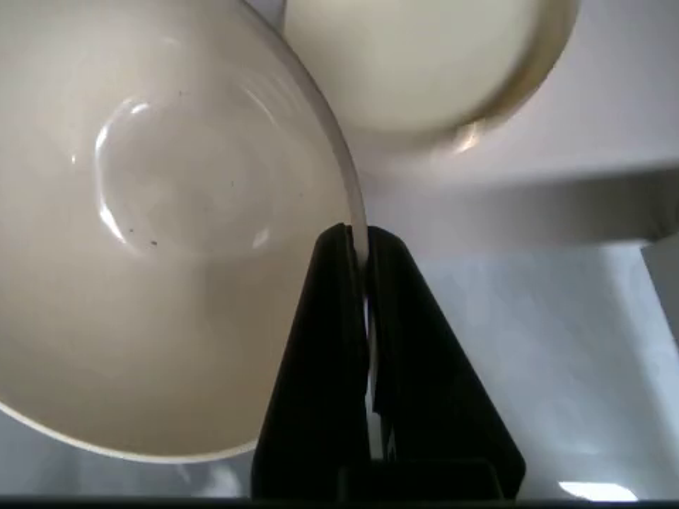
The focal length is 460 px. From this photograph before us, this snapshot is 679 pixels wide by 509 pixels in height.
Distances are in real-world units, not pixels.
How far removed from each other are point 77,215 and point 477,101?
0.679 feet

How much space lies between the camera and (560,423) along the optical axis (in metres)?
0.592

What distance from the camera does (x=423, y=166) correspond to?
259 mm

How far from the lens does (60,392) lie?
0.503 ft

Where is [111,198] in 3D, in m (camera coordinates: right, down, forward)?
(-0.087, -0.021, 0.173)

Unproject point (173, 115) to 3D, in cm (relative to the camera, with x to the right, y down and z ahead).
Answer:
(-5.8, -4.9, 15.9)

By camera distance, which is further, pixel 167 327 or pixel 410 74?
pixel 410 74

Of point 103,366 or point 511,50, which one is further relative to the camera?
point 511,50

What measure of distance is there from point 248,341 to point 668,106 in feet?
0.748

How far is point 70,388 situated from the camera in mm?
155

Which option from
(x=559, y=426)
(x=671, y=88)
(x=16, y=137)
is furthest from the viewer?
(x=559, y=426)

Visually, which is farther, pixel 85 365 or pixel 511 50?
pixel 511 50

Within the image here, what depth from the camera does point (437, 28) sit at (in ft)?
0.879

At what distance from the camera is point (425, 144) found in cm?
26.0

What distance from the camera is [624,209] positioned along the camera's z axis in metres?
0.473

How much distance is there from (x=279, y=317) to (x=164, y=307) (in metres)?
0.048

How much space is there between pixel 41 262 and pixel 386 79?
203 mm

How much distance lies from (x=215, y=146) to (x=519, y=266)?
0.547 metres

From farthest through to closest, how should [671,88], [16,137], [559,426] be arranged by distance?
[559,426], [671,88], [16,137]

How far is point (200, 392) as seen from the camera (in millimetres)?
158

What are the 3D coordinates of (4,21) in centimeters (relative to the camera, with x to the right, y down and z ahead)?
(-9.7, -6.7, 13.0)

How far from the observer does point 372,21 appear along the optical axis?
0.279 m

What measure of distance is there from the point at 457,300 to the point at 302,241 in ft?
1.702
